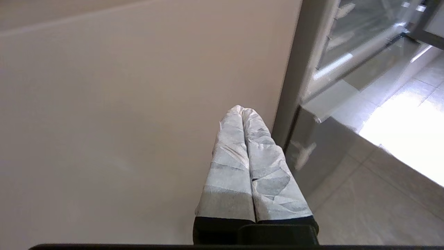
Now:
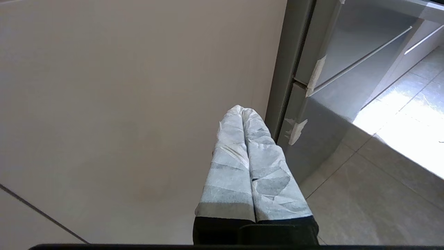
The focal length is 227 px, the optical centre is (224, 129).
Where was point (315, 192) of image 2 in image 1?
[320, 207]
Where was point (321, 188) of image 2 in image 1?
[326, 203]
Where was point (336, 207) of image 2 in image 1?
[343, 224]
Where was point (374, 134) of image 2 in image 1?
[380, 145]
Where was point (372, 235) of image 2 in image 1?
out of view
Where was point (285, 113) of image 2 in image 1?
[292, 136]
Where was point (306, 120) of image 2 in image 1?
[313, 143]
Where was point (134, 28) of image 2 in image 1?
[118, 65]
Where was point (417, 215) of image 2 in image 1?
[427, 232]
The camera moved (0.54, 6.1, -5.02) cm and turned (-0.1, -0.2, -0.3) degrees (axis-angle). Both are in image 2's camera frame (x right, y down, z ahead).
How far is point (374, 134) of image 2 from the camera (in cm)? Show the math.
Same point in image 1: (380, 145)
Lens distortion: small
With the camera's turn undone = (380, 145) rotated by (0.1, 0.2, 0.3) degrees = (381, 145)
Shift in y = 145 - 134 = 11 px
Pixels from centre = 145 - 129 = 16 px
Depth = (focal length * move down - pixels from centre * move ahead) / shift = (227 * 6.1 - 16 * (-5.02)) / 11 = (1384.7 - (-80.32)) / 11 = 1465.02 / 11 = 133.2 cm
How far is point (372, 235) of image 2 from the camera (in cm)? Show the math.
Same point in image 1: out of view, so can't triangulate
Depth by eye: about 99.4 cm
